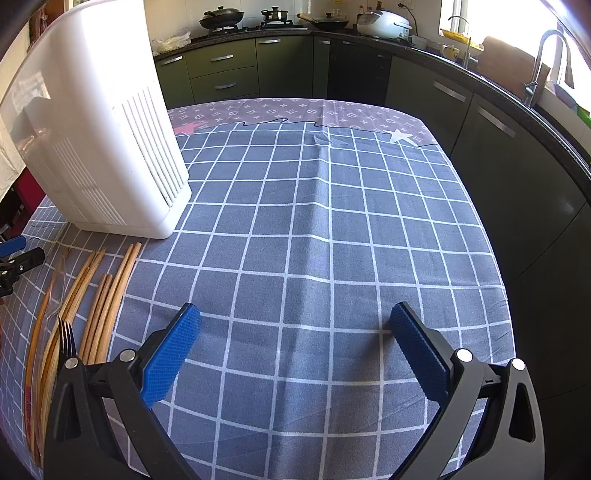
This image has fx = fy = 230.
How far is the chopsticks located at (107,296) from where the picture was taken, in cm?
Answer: 11.1
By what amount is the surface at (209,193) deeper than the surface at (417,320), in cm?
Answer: 8.4
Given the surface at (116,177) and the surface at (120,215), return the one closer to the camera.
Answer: surface at (116,177)
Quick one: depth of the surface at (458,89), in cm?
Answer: 42.0
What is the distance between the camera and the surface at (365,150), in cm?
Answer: 20.3
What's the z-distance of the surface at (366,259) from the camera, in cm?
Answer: 13.3
